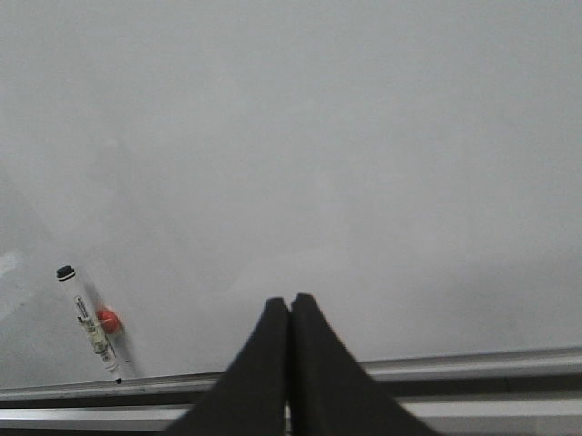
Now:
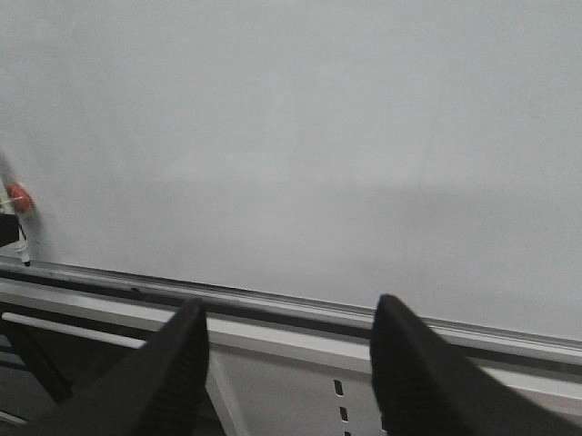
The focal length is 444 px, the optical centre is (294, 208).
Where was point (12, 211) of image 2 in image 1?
[102, 332]
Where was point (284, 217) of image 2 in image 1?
[332, 280]
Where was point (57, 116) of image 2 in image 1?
[129, 239]
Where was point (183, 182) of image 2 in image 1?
[238, 269]
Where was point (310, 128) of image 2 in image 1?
[332, 191]
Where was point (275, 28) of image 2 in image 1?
[281, 118]
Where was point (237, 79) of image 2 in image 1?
[262, 167]
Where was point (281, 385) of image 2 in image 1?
out of view
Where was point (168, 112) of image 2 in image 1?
[214, 210]
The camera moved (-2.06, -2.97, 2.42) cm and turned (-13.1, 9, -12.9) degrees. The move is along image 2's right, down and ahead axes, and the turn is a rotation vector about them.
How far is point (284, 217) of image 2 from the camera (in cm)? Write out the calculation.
In image 1: (332, 280)
Lens distortion: small
Corrected for the turn = (332, 280) rotated by (13.1, -9, 12.9) degrees = (257, 177)
Parallax in y = 177 - 217 = -40 px
Pixels from centre = 177 - 208 = -31 px
Depth = (focal length · move down - pixels from centre · move ahead) / parallax = (444 · (-2.97) - (-31) · 2.42) / (-40) = (-1318.68 - (-75.02)) / (-40) = -1243.66 / (-40) = 31.1 cm
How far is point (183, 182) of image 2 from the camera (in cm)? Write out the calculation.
In image 1: (238, 269)
Lens distortion: small
Corrected for the turn = (238, 269) rotated by (13.1, -9, 12.9) degrees = (164, 145)
Parallax in y = 145 - 182 = -37 px
Pixels from centre = 145 - 208 = -63 px
Depth = (focal length · move down - pixels from centre · move ahead) / parallax = (444 · (-2.97) - (-63) · 2.42) / (-37) = (-1318.68 - (-152.46)) / (-37) = -1166.22 / (-37) = 31.5 cm
